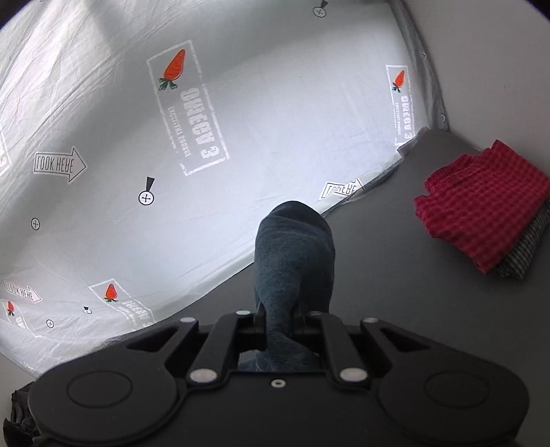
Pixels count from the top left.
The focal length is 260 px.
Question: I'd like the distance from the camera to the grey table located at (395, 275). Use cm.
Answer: Estimated at 39.9 cm.

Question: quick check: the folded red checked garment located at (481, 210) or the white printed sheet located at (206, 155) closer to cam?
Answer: It looks like the folded red checked garment is nearer.

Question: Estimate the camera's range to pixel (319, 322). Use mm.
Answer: Maybe 92 mm.

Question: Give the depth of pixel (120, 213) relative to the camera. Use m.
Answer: That's 0.412 m.

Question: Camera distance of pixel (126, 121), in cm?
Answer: The camera is 34.7 cm from pixel (126, 121).

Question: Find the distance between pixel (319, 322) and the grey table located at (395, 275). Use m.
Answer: They're about 0.355 m apart.

